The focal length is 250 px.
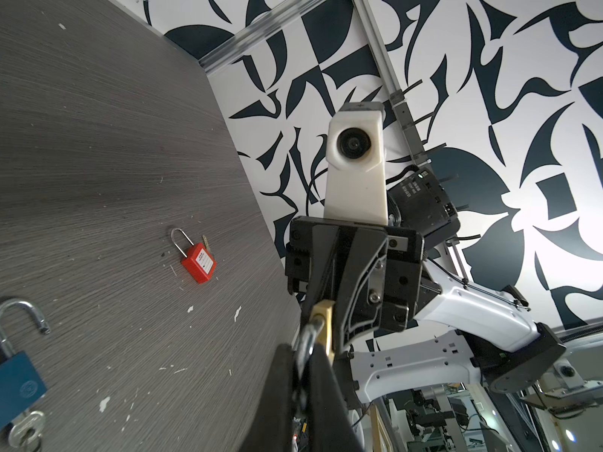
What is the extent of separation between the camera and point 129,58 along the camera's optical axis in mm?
414

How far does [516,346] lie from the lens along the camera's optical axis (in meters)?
0.352

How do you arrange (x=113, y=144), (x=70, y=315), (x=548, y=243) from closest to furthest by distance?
1. (x=70, y=315)
2. (x=113, y=144)
3. (x=548, y=243)

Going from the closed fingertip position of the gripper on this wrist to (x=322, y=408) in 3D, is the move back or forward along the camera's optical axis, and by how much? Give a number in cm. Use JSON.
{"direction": "back", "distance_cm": 3.1}

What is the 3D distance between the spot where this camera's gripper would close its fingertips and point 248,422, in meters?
0.387

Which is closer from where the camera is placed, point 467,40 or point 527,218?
point 467,40

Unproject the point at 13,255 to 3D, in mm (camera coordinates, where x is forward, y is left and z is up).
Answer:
(206, 238, -23)

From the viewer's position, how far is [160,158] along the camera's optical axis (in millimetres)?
407

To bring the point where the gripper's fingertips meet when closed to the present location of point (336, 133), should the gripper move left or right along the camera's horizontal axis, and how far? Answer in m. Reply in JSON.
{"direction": "right", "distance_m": 0.024}

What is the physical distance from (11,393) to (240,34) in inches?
31.35

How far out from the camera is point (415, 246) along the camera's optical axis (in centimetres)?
18.3

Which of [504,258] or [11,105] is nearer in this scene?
[11,105]

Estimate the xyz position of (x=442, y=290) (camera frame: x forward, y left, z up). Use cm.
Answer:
(30.0, -16.5, -7.0)

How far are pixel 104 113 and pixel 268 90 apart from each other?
48.5cm

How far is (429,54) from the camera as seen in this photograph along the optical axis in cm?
62.8

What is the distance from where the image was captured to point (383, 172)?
172 millimetres

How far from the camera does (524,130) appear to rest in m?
0.616

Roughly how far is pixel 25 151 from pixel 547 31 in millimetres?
966

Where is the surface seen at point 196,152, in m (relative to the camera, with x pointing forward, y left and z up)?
(0.510, 0.216, 0.143)

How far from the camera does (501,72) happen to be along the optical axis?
60.5cm

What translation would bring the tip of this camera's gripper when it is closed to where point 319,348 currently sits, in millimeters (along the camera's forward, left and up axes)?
(-7, -9, 8)

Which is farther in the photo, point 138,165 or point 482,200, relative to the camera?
point 482,200

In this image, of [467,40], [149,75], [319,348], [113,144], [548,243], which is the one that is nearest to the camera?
[319,348]

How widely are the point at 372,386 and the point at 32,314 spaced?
1.438 ft

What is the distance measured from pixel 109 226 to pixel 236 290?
0.805 feet

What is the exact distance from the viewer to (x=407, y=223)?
24.7 centimetres

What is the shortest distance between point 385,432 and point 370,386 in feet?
1.856
